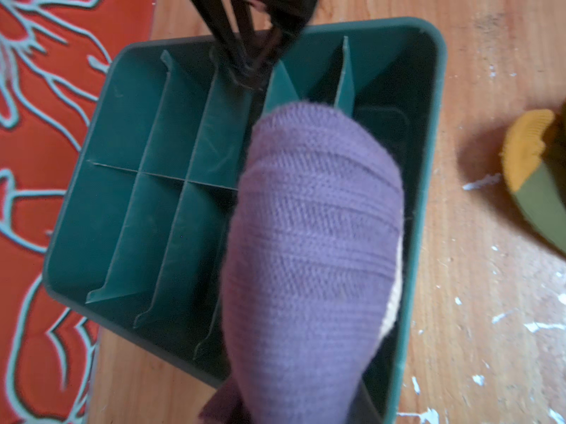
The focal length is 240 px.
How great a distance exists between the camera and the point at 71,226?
24.3 cm

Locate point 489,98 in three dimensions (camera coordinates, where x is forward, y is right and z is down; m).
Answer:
(0.189, 0.177, -0.091)

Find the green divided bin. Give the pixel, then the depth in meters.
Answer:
[428,146], 0.123 meters

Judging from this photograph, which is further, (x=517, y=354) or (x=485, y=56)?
(x=485, y=56)

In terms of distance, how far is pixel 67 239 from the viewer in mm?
242

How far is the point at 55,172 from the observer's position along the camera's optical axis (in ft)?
0.986

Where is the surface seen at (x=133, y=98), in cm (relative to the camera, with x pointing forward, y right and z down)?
(26.6, -16.1, -11.5)

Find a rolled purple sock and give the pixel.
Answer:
(314, 238)

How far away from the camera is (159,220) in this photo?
0.252 meters

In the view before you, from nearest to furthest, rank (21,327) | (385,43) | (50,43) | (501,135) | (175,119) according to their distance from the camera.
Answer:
(385,43) → (501,135) → (175,119) → (21,327) → (50,43)

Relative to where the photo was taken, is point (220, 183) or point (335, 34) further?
point (220, 183)

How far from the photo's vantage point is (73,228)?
0.243 meters

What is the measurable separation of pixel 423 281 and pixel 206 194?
20.0cm

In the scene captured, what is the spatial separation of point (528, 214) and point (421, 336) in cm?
11.4

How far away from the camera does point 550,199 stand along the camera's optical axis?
156mm

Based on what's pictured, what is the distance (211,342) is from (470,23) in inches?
13.25

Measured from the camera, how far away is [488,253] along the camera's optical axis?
17.4cm

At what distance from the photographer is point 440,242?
0.616ft

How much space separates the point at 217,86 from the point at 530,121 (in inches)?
9.78
